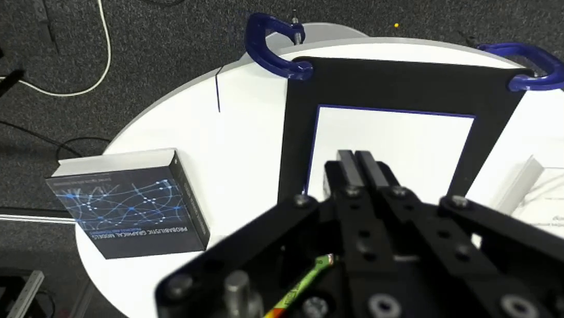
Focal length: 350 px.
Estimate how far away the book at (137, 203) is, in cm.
59.9
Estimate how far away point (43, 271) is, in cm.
211.6
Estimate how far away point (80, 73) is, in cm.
130.1
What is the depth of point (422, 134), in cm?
58.1
